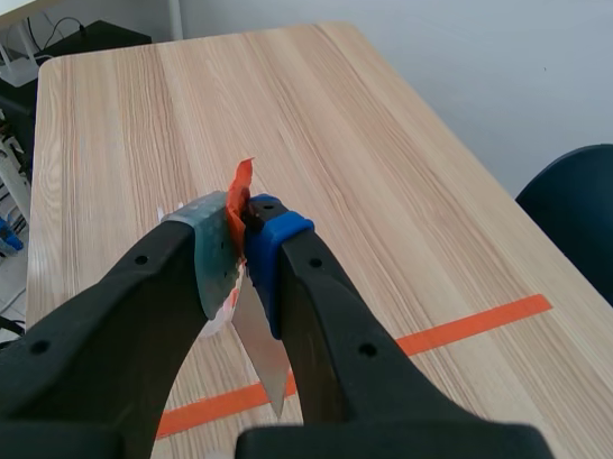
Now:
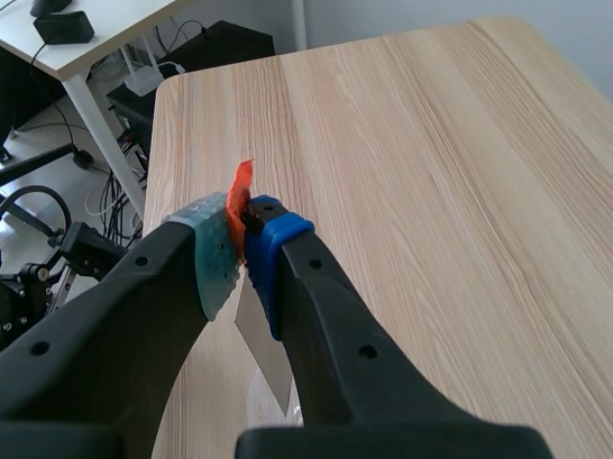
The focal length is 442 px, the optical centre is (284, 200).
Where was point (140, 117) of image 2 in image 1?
[17, 106]
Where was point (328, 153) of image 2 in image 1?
[198, 120]
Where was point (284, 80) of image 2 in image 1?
[161, 64]
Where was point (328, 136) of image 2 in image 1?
[198, 107]
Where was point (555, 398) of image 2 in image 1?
[359, 271]
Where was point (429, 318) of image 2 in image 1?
hidden
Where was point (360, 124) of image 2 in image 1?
[225, 98]
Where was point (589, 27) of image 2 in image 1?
[406, 37]
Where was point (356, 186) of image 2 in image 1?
[221, 144]
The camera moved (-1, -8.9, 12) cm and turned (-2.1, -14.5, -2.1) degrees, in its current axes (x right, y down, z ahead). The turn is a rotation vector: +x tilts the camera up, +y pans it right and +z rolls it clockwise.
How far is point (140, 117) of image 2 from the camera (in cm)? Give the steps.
Match in image 1: (17, 106)
Lens distortion: small
With the camera's turn undone = (17, 106) rotated by (2.1, 14.5, 2.1) degrees = (154, 93)
Parallax in y = 93 - 117 = -24 px
Pixels from centre = 93 - 200 = -107 px
Depth = (focal length * move down - pixels from centre * move ahead) / parallax = (442 * (-8.9) - (-107) * 12) / (-24) = (-3933.8 - (-1284)) / (-24) = -2649.8 / (-24) = 110.4 cm
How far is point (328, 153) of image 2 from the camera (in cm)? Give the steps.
Match in image 1: (198, 120)
Lens distortion: small
With the camera's turn undone = (198, 120) rotated by (2.1, 14.5, 2.1) degrees = (314, 103)
Parallax in y = 103 - 153 = -50 px
Pixels from centre = 103 - 200 = -97 px
Depth = (focal length * move down - pixels from centre * move ahead) / parallax = (442 * (-8.9) - (-97) * 12) / (-50) = (-3933.8 - (-1164)) / (-50) = -2769.8 / (-50) = 55.4 cm
